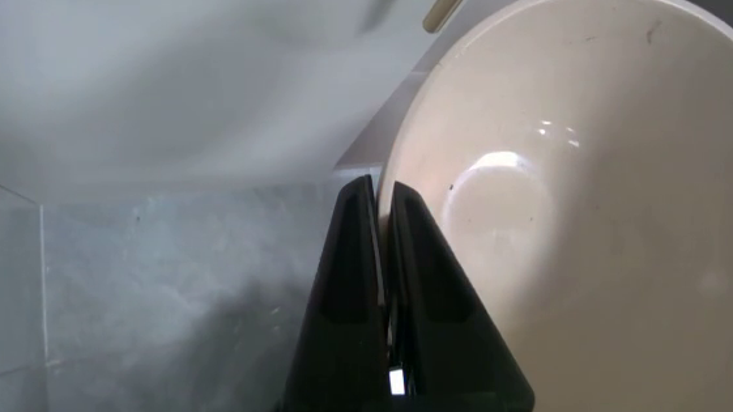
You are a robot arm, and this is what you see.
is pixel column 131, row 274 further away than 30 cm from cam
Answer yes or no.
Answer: Yes.
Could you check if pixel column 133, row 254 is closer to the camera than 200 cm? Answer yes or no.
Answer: Yes.
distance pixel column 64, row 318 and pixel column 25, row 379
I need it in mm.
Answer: ~90 mm.
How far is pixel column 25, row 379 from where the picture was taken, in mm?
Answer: ~548 mm.
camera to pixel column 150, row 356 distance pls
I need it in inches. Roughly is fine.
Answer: ~25 in.
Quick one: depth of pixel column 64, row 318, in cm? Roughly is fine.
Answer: ~60 cm.
